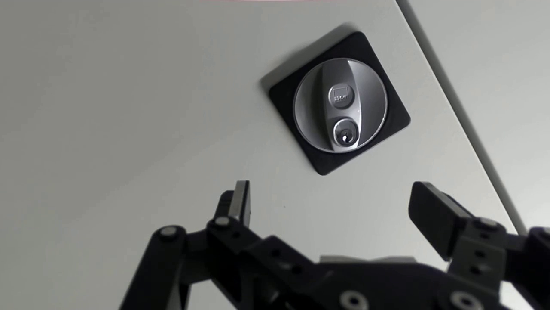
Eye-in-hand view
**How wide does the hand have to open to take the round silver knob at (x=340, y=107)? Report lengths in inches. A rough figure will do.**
3 in

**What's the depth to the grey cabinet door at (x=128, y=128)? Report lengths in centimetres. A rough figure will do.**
25 cm

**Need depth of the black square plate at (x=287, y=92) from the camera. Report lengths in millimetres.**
236 mm

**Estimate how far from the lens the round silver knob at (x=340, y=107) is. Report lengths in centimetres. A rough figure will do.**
23 cm

